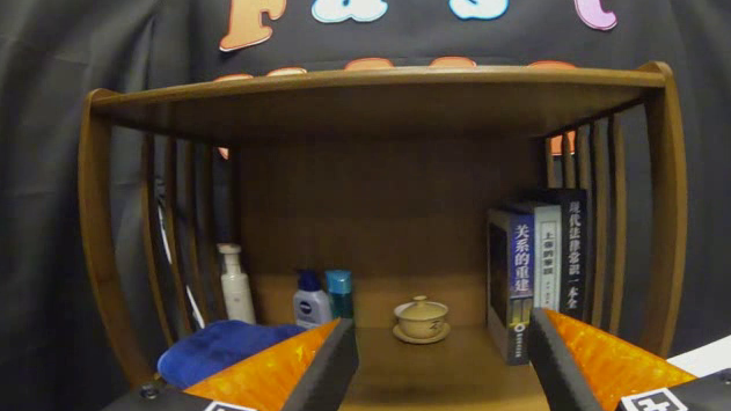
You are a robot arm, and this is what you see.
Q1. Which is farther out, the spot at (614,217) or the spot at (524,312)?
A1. the spot at (524,312)

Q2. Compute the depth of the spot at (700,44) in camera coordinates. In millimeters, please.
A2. 811mm

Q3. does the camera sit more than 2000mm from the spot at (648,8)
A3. nope

